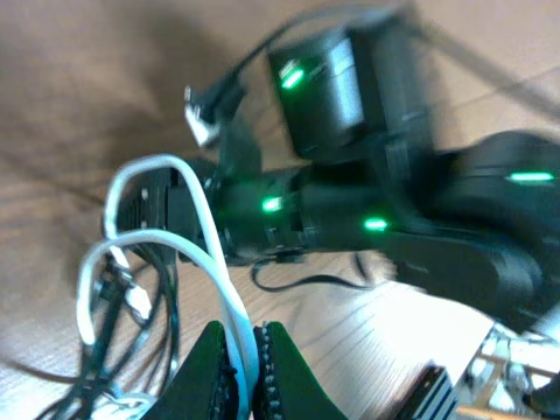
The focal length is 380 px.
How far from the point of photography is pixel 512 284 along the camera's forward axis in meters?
0.151

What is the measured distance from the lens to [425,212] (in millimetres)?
169

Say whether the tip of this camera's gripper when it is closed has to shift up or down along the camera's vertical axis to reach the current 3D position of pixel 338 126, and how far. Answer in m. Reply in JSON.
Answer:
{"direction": "up", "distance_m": 0.073}

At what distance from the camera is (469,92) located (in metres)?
0.742

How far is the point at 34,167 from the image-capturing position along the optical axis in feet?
0.908

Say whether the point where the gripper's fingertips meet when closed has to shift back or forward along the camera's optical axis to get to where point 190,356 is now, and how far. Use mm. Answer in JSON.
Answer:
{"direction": "back", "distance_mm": 22}

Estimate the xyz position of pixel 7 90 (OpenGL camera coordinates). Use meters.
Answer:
(-0.210, 0.092, -0.272)

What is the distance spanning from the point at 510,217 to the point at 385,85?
2.79 inches

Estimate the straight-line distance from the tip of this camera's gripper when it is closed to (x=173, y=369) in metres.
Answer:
0.262

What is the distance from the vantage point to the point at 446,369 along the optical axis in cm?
56.7

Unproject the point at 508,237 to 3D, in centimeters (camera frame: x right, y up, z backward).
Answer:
(8.5, -1.0, -15.0)

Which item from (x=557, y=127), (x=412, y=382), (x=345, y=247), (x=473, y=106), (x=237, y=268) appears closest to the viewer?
(x=345, y=247)

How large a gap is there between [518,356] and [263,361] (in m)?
2.469

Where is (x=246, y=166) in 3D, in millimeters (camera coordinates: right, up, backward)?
(-25, 31, -271)

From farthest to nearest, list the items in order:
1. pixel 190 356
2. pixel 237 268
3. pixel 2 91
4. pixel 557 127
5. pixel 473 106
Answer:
pixel 473 106 → pixel 557 127 → pixel 237 268 → pixel 2 91 → pixel 190 356

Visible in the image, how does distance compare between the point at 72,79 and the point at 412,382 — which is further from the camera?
the point at 412,382

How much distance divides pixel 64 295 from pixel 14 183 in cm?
9.3

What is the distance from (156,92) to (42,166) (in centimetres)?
12.8

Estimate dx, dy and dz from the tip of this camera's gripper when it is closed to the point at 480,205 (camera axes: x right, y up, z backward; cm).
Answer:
(8.6, 3.5, -5.8)

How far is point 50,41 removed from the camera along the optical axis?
0.299 meters

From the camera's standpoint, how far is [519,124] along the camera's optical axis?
0.712m

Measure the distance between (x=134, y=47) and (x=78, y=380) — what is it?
11.60 inches

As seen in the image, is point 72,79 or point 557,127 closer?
point 72,79

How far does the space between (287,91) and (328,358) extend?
1.158ft

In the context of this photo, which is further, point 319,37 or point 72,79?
point 72,79

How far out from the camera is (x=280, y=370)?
6.9 cm

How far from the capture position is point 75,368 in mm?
274
